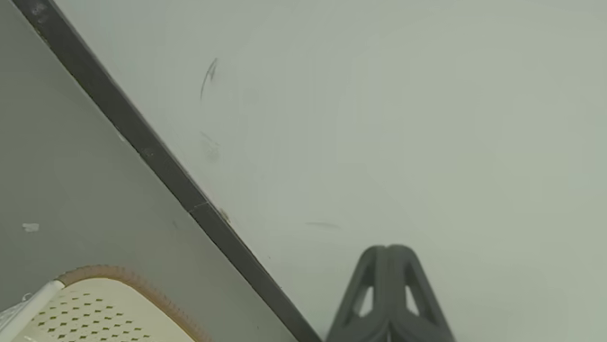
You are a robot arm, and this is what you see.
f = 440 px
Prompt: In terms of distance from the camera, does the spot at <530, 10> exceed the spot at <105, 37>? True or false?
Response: false

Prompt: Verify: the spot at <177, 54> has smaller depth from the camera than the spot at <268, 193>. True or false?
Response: true

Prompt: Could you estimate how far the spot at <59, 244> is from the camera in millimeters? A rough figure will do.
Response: 526 mm

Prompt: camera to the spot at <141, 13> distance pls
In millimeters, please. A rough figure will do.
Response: 547 mm

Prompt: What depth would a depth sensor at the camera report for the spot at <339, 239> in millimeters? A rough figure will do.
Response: 684 mm

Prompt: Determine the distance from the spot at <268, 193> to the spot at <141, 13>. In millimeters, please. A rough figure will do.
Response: 271 mm

